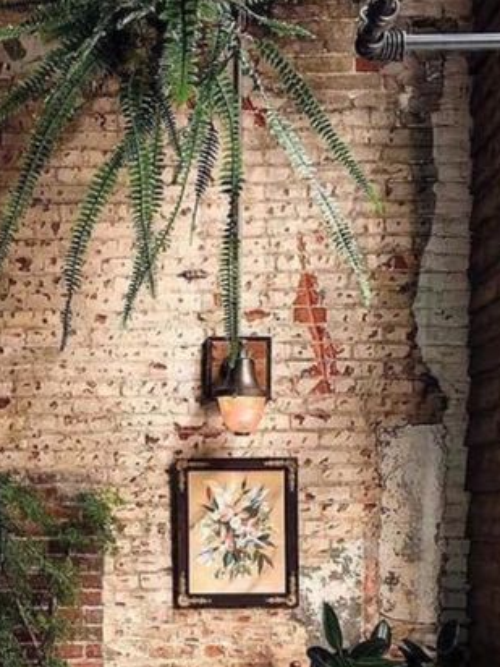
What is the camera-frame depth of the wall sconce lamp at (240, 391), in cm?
502.0
